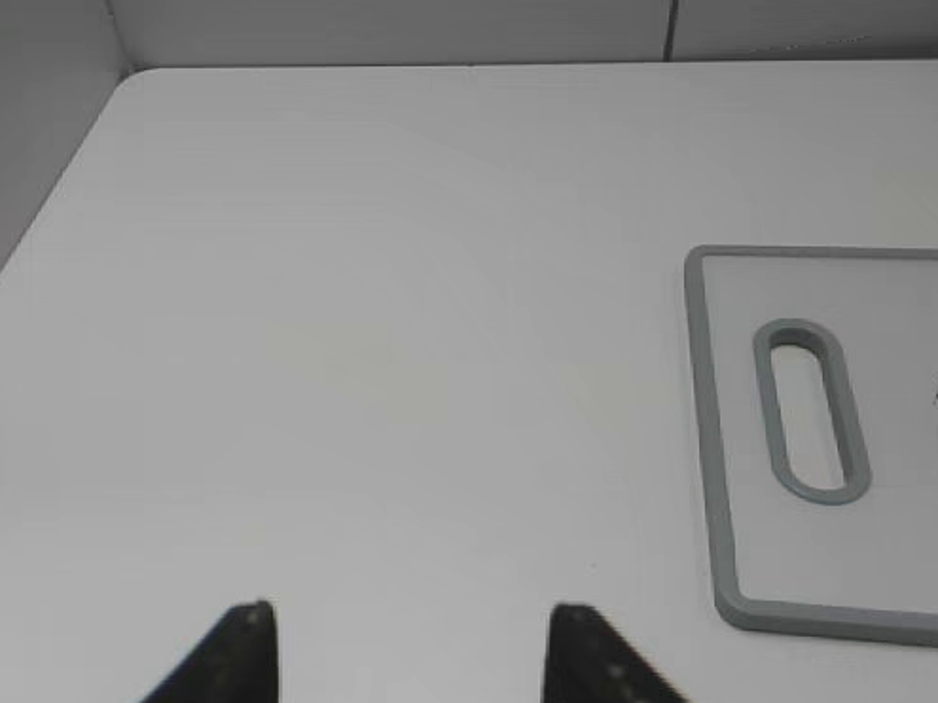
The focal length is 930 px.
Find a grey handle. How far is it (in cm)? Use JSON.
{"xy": [779, 332], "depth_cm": 46.0}
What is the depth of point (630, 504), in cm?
40.9
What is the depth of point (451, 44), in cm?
66.8
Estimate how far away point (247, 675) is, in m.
0.099
